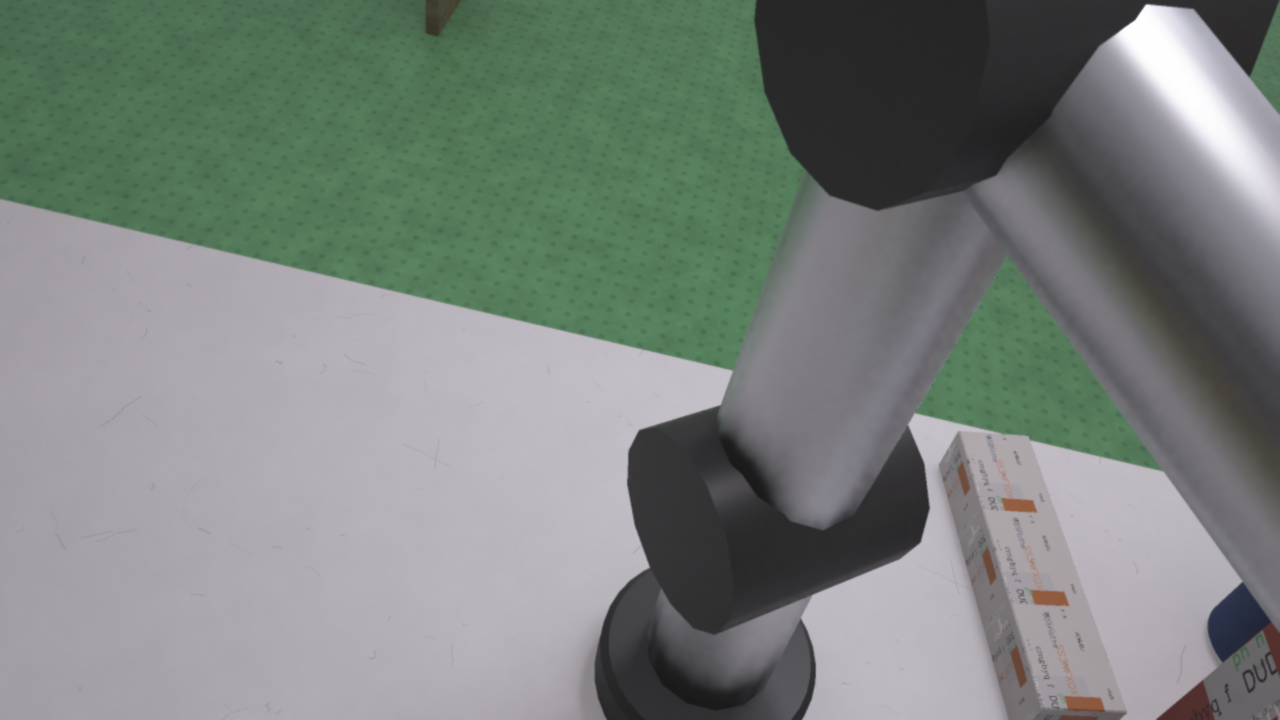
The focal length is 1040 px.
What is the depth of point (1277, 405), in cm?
21.7
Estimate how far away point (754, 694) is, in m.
0.518
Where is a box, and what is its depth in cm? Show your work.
Position in the image: (1026, 583)
Endpoints: (975, 598), (1073, 563)
Size in pixels = √((1073 - 975)² + (598 - 563)²) = 104 px
Real size ≈ 5.9 cm
Depth = focal length × real size / size in pixels = 1040 × 5.9 / 104 = 59.0 cm
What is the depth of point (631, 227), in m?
2.057
